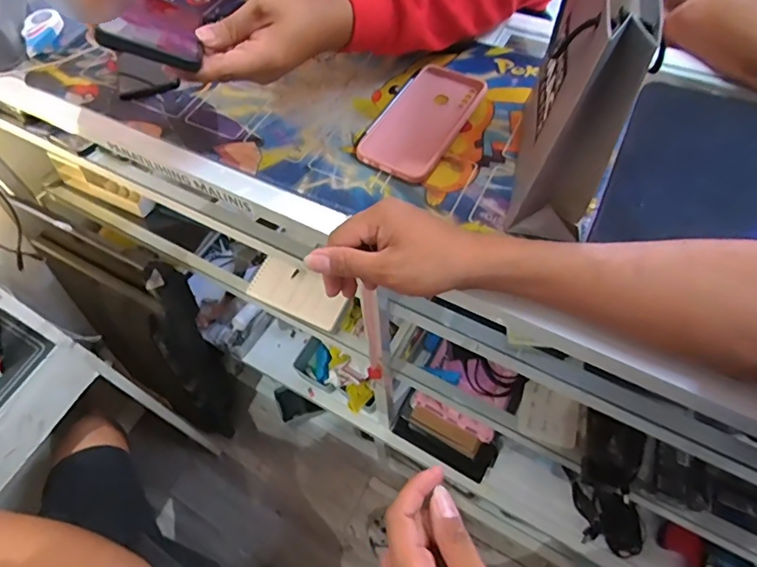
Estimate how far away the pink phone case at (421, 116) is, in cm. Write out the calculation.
Edge pixels: (454, 71), (383, 171)
Real size ≈ 13.4 cm
Apparent size = √((454 - 383)² + (171 - 71)²) = 123 px
Focal length ≈ 500 px
Depth = focal length · real size / apparent size = 500 · 13.4 / 123 = 54.5 cm
